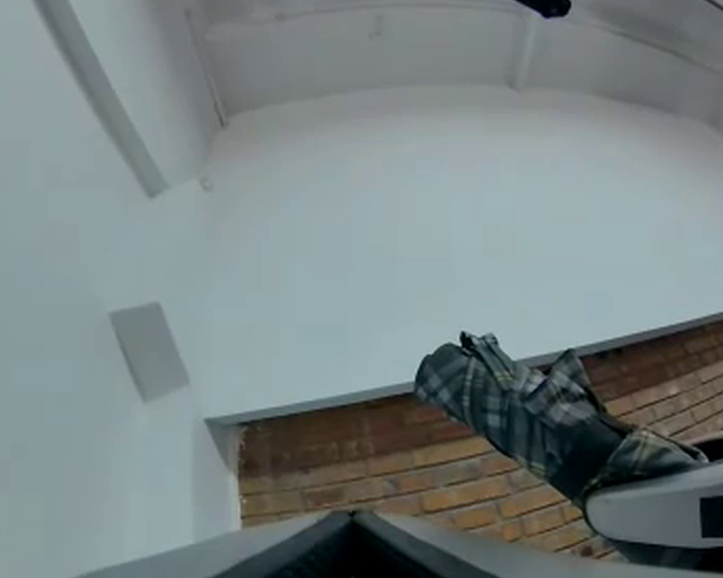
Say whether pixel (224, 119) sits closer to the lens than pixel (433, 513) does. Reply YES or NO.

NO

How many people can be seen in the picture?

None

Is it more than 6.9 cm from the camera to the umbrella located at (525, 412)? Reply YES or NO.

YES

Depth of pixel (397, 309) from the viewer?

That's 84.6 cm.

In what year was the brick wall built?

Can't tell from the photo

Which is nearer to the camera, would you say: pixel (222, 226) or pixel (471, 100)?

Pixel (222, 226).

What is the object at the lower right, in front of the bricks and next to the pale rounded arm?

It is a bundled dark plaid fabric item that looks like a folded umbrella.

